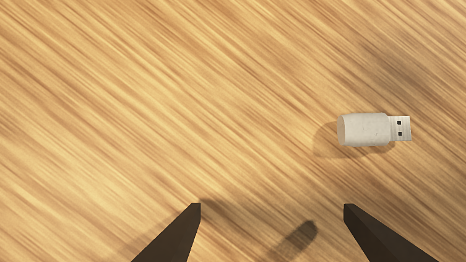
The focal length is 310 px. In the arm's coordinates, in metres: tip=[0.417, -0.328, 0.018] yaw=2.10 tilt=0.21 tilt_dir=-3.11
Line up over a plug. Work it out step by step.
Plug: pixel (372, 129)
Going straight down, the gripper lands at: (269, 208)
Error right in the picture ≈ 0.046 m
Error up in the picture ≈ 0.037 m
Picture right, in the arm's axes = (cos(yaw), sin(yaw)) = (cos(2.10), sin(2.10)) = (-0.505, 0.863)
Picture up, in the arm's axes = (-sin(yaw), cos(yaw)) = (-0.863, -0.505)
Move = error right × picture right + error up × picture up = 0.046 × (-0.505, 0.863) + 0.037 × (-0.863, -0.505) = (-0.055, 0.021) m
Target = tip + move = (0.417, -0.328) + (-0.055, 0.021) = (0.362, -0.307) m
Distance to move = √((-0.055)² + 0.021²) = 0.059 m
Already lined up (within 0.02 m)? 0.059 ≥ 0.02, so no
